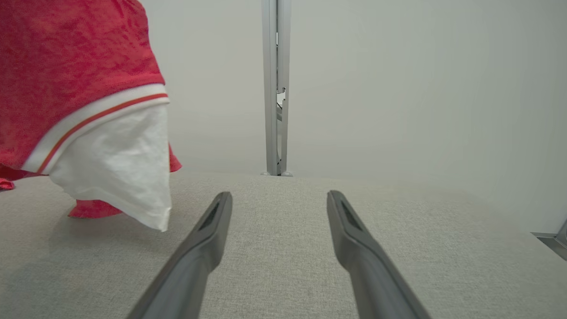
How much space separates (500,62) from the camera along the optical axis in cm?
61.5

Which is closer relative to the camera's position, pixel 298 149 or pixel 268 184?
pixel 268 184

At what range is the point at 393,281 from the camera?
0.062 m

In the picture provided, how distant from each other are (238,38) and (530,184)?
0.983 meters

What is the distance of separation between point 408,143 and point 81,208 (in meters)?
0.782

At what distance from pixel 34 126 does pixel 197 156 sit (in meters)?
0.594

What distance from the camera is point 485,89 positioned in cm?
64.2

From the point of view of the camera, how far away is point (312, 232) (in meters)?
0.296

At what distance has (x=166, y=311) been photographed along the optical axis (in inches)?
2.09

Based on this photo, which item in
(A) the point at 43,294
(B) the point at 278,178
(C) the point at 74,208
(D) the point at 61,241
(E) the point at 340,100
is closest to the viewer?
(A) the point at 43,294

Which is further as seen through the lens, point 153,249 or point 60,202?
point 60,202

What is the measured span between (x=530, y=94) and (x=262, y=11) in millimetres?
744

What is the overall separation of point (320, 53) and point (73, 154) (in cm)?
60.2

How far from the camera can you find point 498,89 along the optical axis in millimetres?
638

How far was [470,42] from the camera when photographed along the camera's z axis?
60.7 cm

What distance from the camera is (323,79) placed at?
0.676 metres

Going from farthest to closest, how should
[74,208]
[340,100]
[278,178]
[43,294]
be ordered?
[340,100] > [278,178] > [74,208] > [43,294]

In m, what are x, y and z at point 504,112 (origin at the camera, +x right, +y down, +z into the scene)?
(0.611, -0.130, 0.657)

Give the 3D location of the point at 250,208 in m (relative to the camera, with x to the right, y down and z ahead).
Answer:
(-0.050, 0.073, 0.343)

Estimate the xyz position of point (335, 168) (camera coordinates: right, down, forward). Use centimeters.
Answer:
(16.8, 3.0, 77.4)

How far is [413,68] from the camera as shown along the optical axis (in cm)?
64.3

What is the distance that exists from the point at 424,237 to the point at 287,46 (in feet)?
1.848

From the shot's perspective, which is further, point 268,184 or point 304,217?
point 268,184
